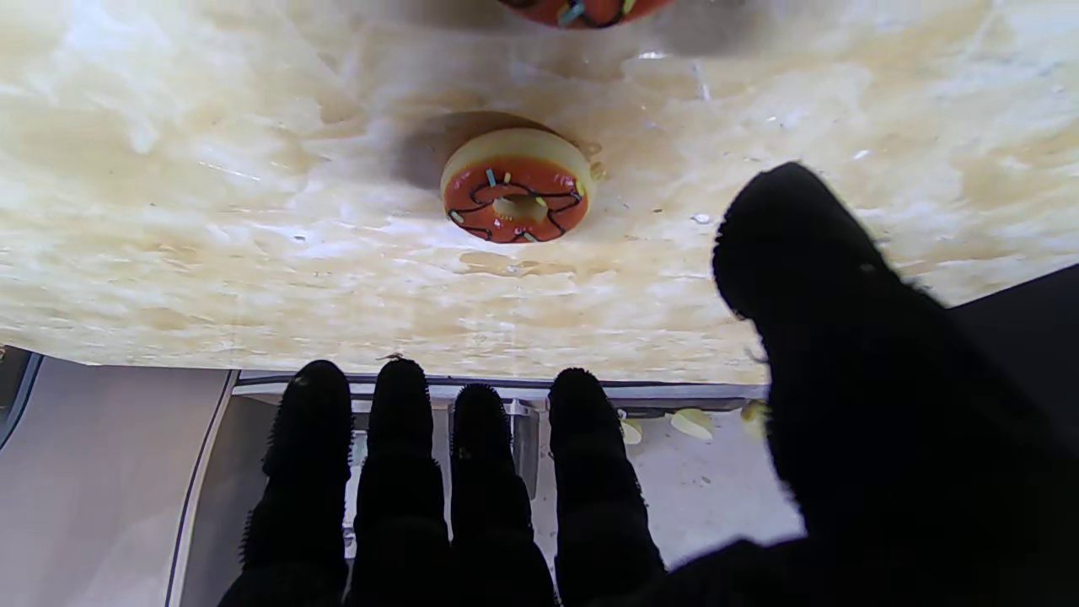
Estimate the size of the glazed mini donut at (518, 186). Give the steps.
Real span ≈ 4.6 cm
Opposite edges: (441, 190), (592, 181)
Apparent span = √((592 - 441)² + (190 - 181)²) = 151 px
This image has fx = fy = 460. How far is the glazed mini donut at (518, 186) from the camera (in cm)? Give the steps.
Distance from the camera = focal length × real span / apparent span = 460 × 4.6 / 151 = 14.0 cm
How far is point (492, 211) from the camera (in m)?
0.147
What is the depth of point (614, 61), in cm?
11.3
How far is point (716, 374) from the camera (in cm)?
48.0
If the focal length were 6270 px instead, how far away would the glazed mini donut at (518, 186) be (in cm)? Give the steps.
Distance from the camera = focal length × real span / apparent span = 6270 × 4.6 / 151 = 191.0 cm
